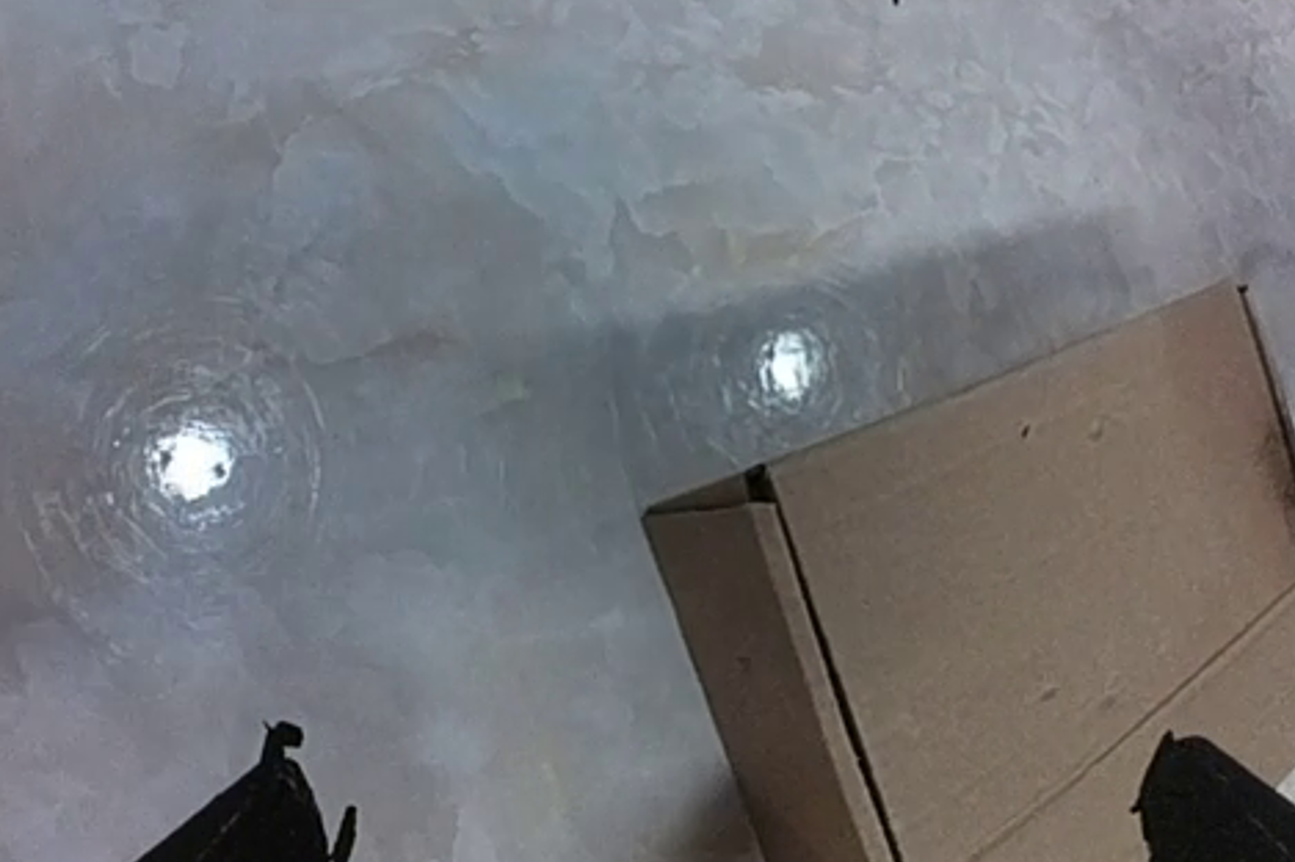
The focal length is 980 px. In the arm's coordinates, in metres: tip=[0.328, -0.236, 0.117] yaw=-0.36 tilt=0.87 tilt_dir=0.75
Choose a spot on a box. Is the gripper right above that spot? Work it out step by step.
Box: pixel (953, 611)
Going straight down, the gripper lands at: (483, 722)
Error right in the picture ≈ 0.080 m
Error up in the picture ≈ 0.022 m
Picture right, in the arm's axes = (cos(yaw), sin(yaw)) = (cos(-0.36), sin(-0.36)) = (0.936, -0.352)
Picture up, in the arm's axes = (-sin(yaw), cos(yaw)) = (0.352, 0.936)
Move = error right · picture right + error up · picture up = 0.080 · (0.936, -0.352) + 0.022 · (0.352, 0.936) = (0.083, -0.008) m
Goal = tip + move = (0.328, -0.236) + (0.083, -0.008) = (0.411, -0.244) m
Length of the move = √(0.083² + (-0.008)²) = 0.083 m
Lined up (within 0.02 m)? 0.083 ≥ 0.02, so no
